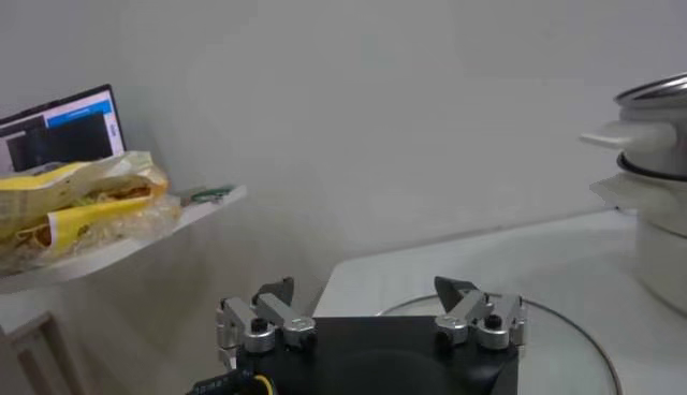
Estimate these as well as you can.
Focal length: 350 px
### Is point (649, 123) set back farther from the camera than point (201, 60)? Write 1 for yes and 0 for no.
0

### How far back from the lens is point (669, 321) (inches)? No need to be exact.
Close to 14 inches.

### In this picture, how far from the camera is point (159, 135) (inches)? No need to be exact.
Maybe 30 inches.

### What is the depth value of point (126, 348) (inches)? No need to be exact.
About 37 inches from the camera.

### So which is further, point (91, 344) or point (432, 282)?
The farther one is point (91, 344).

